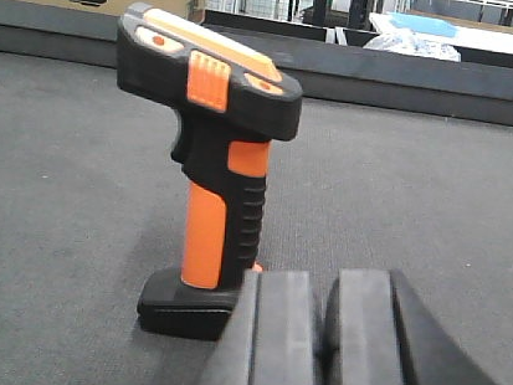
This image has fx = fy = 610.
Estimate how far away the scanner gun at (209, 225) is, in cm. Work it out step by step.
Actual size ≈ 18.2 cm
Endpoints: (209, 29), (209, 337)
Size in the image = 337 - 29 = 308 px
Distance from the camera = focal length × actual size / size in the image = 610 × 18.2 / 308 = 36.0 cm
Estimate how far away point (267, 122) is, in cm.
32.6
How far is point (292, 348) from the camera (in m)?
0.090
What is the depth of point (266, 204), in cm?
56.3
